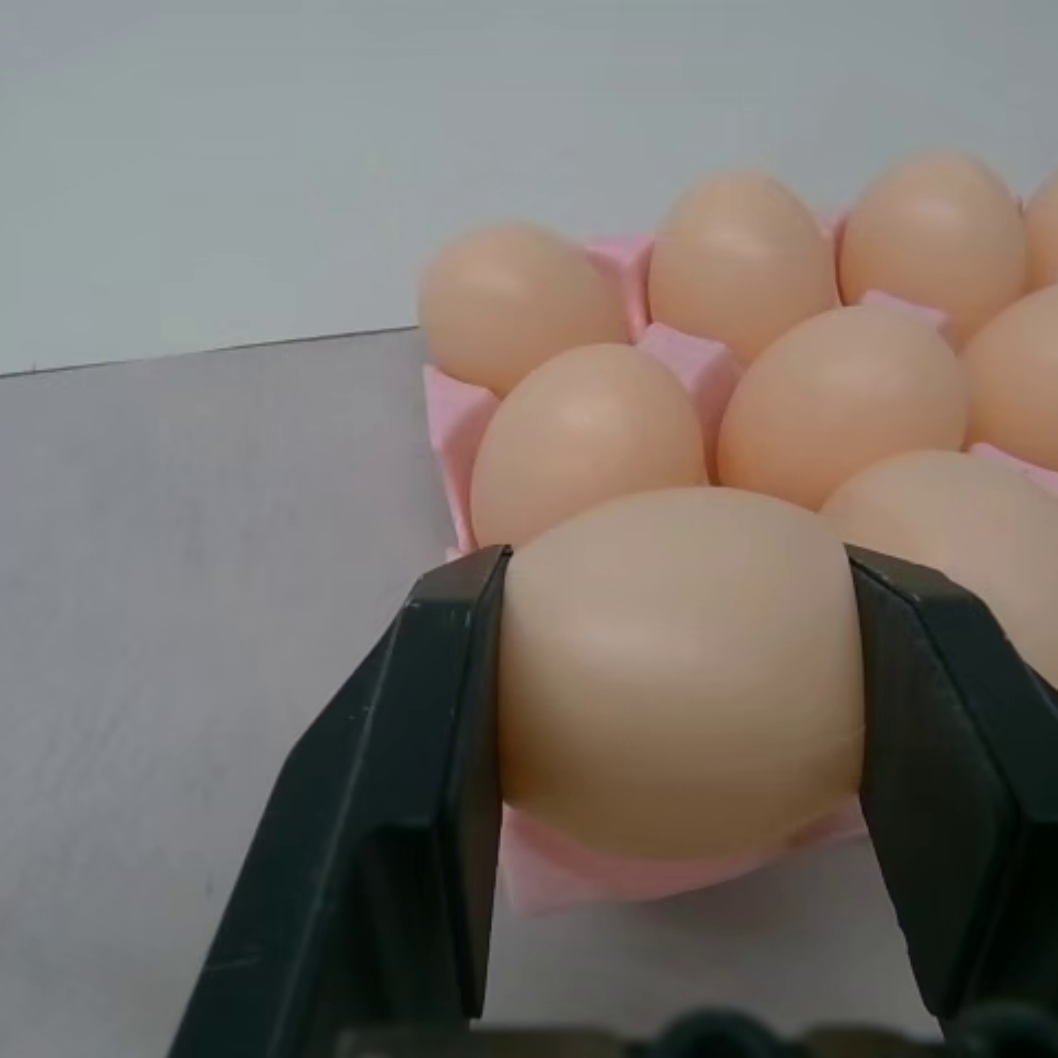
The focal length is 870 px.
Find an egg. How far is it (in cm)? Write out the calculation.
Position in the image: (743, 254)
Opposite edges: (654, 319), (811, 214)
Apparent size = sqrt((811 - 654)**2 + (319 - 214)**2) = 189 px
Actual size ~ 3.8 cm
Depth = focal length * actual size / apparent size = 870 * 3.8 / 189 = 17.5 cm
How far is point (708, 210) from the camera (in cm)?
17.1
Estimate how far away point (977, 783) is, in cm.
6.5
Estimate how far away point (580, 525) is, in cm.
9.7
